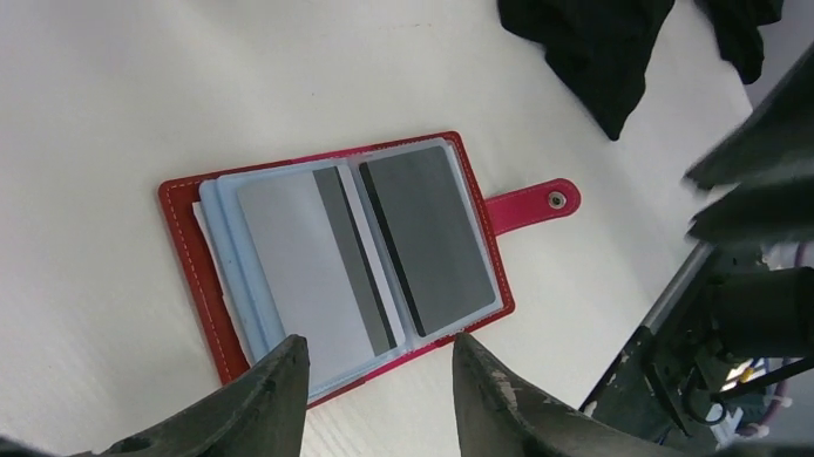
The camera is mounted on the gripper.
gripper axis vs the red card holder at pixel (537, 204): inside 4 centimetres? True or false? False
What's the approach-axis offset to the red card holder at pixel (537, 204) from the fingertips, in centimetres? 13.1
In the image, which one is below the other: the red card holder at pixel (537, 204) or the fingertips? The fingertips
